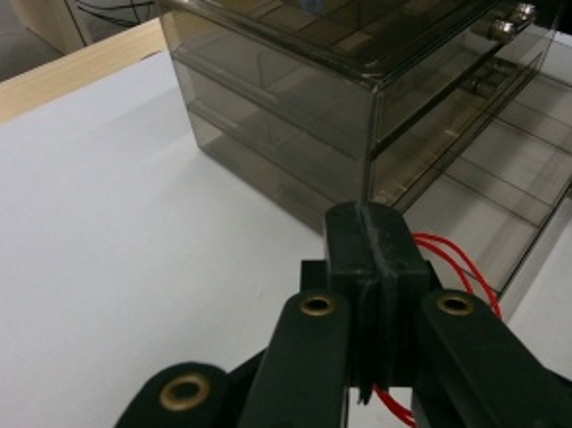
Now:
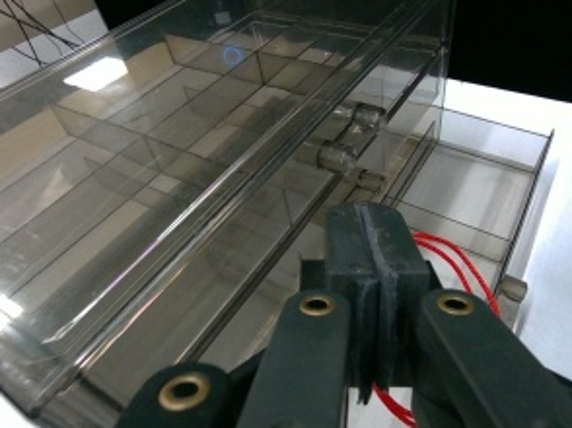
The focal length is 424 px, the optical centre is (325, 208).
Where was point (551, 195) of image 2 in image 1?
out of view
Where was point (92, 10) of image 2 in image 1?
out of view
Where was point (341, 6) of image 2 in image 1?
out of view
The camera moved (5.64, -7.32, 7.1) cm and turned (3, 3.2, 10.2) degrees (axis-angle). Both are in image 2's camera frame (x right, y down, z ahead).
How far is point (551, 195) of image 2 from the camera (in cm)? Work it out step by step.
Same point in image 1: out of view, so can't triangulate
Depth by eye ≈ 24.3 cm
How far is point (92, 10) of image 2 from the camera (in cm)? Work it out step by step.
Same point in image 1: out of view, so can't triangulate
Depth by eye ≈ 134.7 cm
